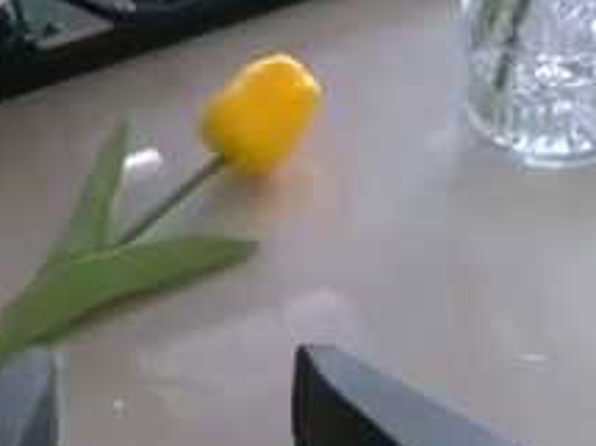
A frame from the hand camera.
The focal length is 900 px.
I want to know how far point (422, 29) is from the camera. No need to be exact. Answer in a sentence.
Its depth is about 42 centimetres.

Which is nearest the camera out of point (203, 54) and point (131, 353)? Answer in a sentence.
Point (131, 353) is nearer the lens.

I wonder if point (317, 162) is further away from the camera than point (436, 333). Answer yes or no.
Yes.

